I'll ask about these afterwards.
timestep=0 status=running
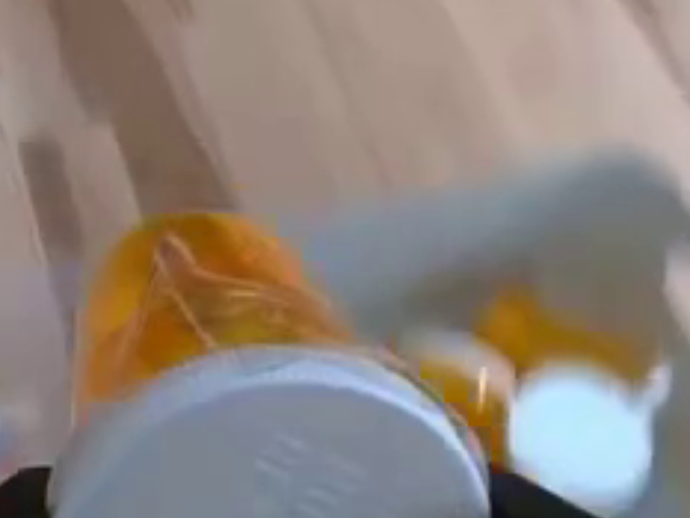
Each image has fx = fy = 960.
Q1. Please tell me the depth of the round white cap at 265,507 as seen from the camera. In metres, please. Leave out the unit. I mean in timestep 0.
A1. 0.089

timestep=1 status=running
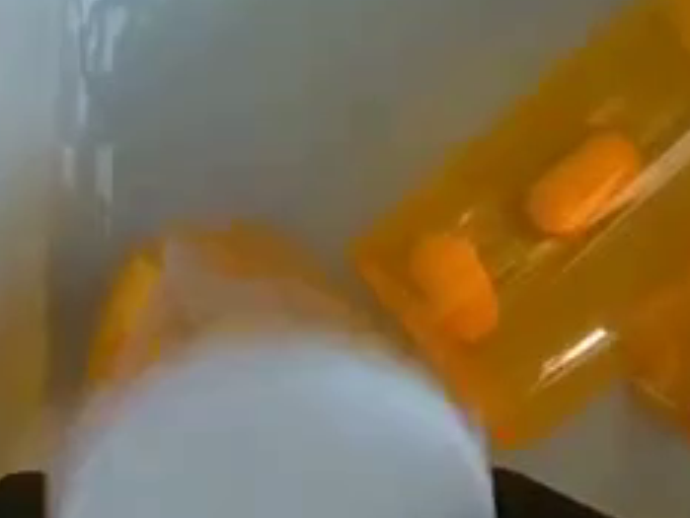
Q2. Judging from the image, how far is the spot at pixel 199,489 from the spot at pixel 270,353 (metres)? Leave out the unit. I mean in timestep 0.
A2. 0.014

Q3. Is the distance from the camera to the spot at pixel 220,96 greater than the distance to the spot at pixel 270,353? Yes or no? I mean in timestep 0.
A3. Yes.

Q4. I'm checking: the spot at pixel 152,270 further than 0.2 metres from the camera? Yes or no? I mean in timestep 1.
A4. No.

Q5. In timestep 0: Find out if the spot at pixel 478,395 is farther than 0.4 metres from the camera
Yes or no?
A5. No.

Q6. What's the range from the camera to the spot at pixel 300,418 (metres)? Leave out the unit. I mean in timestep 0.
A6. 0.087

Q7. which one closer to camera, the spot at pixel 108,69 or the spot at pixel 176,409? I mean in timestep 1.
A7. spot at pixel 176,409

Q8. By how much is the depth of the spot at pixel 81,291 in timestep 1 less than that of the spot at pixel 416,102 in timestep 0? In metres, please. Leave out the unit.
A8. 0.321

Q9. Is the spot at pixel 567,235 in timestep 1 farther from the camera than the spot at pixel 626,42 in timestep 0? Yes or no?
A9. No.

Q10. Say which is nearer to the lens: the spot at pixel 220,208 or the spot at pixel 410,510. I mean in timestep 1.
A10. spot at pixel 410,510

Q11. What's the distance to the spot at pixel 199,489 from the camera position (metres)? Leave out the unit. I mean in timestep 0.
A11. 0.086

